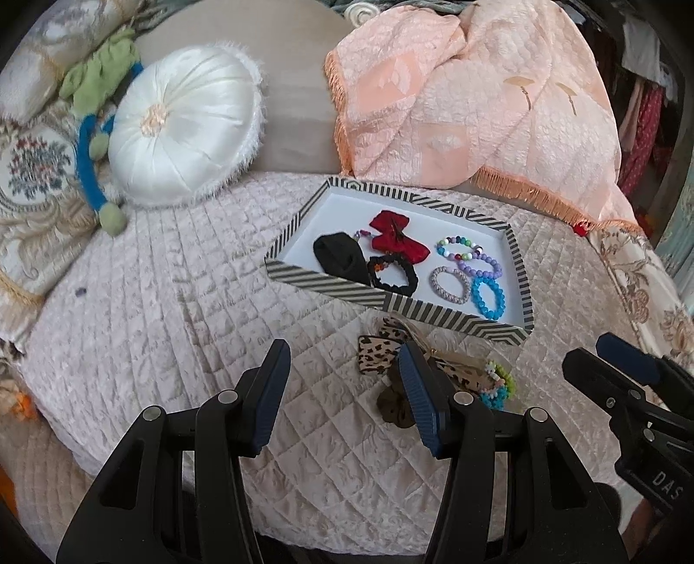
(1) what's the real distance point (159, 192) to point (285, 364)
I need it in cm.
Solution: 49.4 cm
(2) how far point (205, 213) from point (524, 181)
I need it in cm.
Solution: 65.9 cm
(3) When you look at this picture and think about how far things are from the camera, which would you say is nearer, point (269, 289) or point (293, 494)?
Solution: point (293, 494)
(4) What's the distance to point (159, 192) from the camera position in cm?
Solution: 40.7 cm
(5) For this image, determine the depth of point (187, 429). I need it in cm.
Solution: 6.3 cm
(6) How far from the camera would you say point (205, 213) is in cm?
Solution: 42.6 cm
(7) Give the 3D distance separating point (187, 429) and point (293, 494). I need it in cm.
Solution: 17.5 cm
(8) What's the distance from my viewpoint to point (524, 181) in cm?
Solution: 46.1 cm
